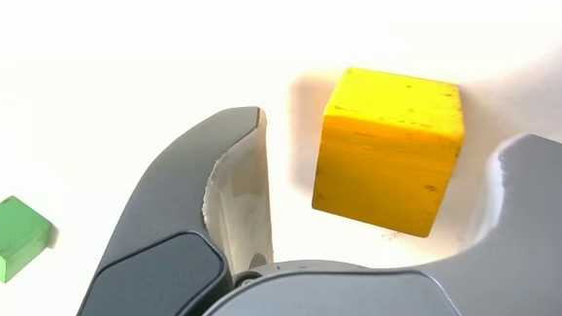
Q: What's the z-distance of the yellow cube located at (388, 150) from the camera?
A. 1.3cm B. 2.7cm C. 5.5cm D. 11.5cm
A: D
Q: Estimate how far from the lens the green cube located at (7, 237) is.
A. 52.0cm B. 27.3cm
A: B
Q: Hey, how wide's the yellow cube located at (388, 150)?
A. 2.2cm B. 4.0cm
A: B
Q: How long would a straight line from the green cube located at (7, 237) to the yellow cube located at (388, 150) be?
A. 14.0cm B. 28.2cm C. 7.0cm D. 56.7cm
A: B
